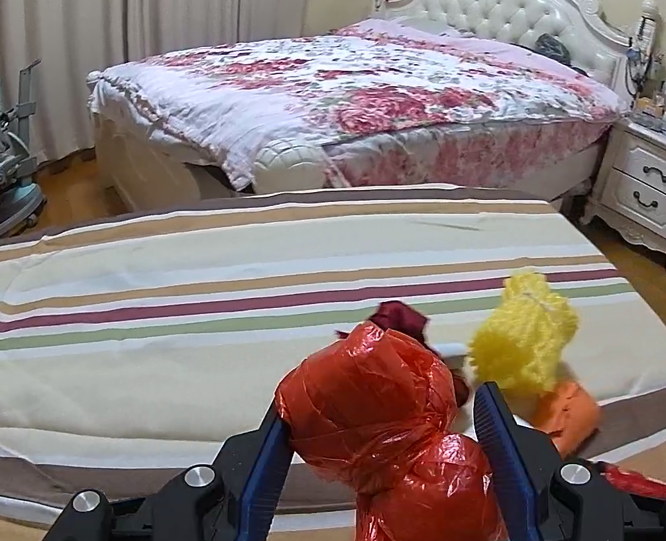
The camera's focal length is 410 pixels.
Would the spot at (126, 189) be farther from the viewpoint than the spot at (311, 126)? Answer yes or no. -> Yes.
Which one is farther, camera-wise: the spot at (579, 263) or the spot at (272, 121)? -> The spot at (272, 121).
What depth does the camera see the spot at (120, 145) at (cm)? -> 149.5 centimeters.
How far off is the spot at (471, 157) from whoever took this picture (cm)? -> 81.2 centimeters.
